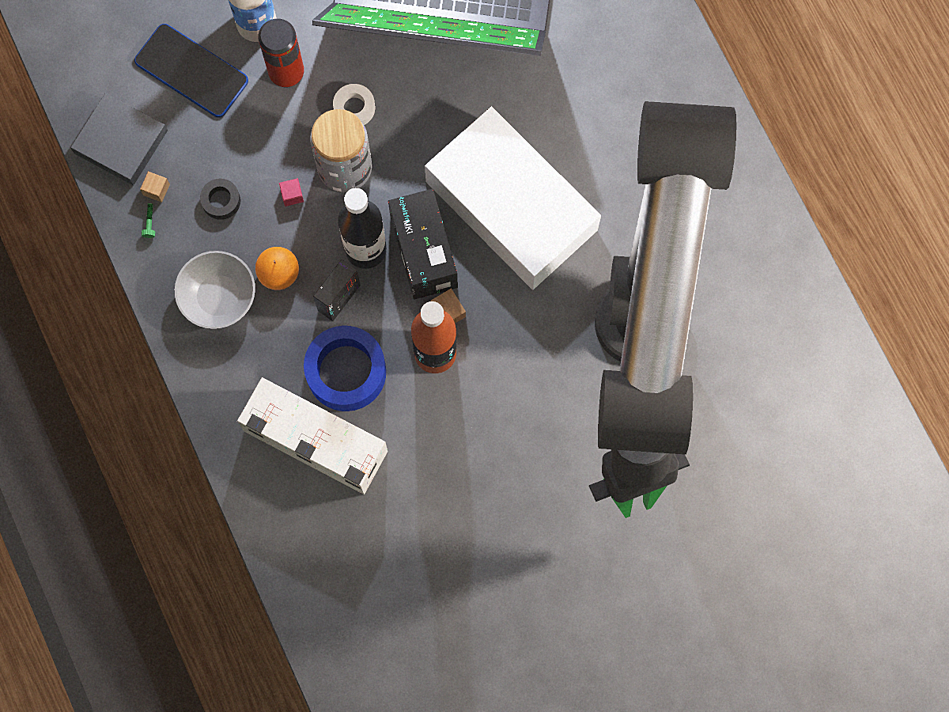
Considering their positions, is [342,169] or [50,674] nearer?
[342,169]

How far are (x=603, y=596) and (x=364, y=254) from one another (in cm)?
57.6

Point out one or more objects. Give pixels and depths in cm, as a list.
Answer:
- phone (191, 70): 260.0 cm
- block (291, 192): 253.8 cm

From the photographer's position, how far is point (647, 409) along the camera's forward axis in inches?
79.19

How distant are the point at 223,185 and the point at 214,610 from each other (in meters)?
0.844

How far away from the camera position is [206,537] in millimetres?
3069

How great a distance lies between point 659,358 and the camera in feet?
6.597

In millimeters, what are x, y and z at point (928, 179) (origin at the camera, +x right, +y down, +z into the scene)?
(823, -319, 3219)

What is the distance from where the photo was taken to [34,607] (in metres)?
2.078

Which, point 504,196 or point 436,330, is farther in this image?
point 504,196

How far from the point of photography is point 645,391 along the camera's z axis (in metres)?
2.018

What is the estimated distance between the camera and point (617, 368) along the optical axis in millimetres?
2512

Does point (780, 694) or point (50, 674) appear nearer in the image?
point (780, 694)

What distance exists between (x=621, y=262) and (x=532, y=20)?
48.2cm

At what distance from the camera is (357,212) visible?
7.650ft

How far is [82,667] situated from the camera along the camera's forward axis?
2.109 meters

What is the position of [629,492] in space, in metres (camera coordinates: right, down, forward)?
(0.190, 0.168, 2.183)

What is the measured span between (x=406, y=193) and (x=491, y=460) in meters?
0.410
